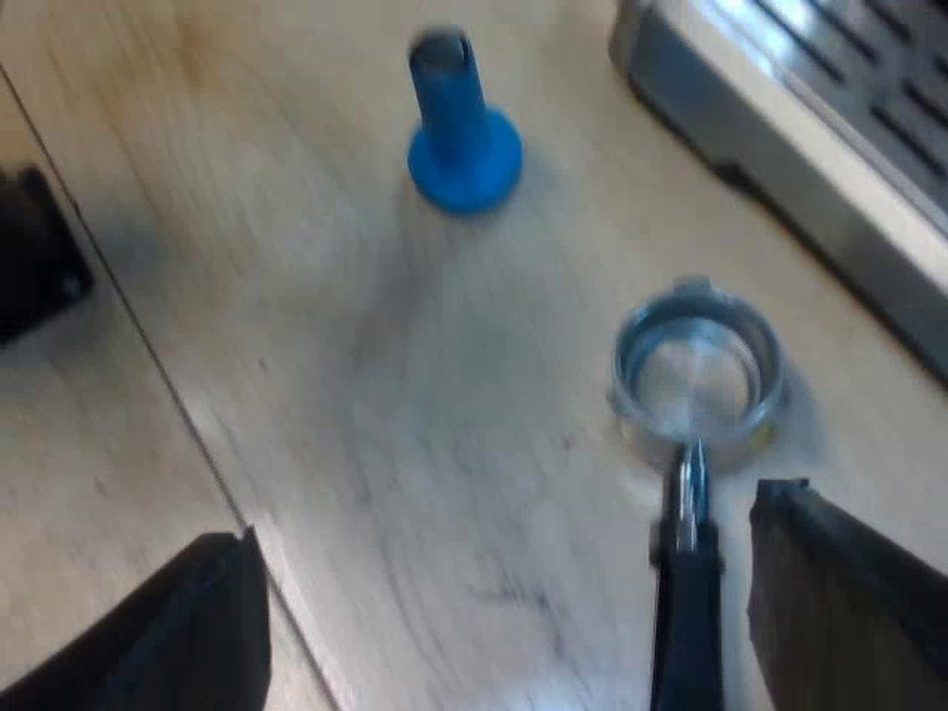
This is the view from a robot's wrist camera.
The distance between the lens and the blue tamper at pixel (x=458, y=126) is 36.3 cm.
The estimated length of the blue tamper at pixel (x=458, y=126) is 7.6 cm.
